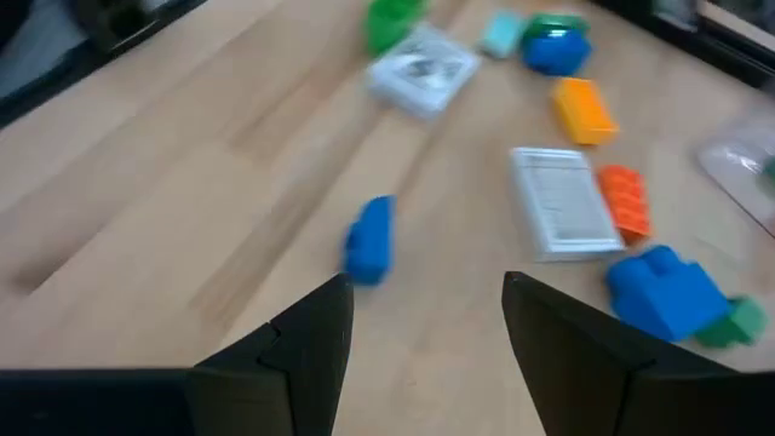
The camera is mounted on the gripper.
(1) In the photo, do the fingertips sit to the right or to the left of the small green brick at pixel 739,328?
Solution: left
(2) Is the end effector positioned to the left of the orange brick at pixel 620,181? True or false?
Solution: true
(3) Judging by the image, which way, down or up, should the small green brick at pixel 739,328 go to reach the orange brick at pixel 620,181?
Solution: up
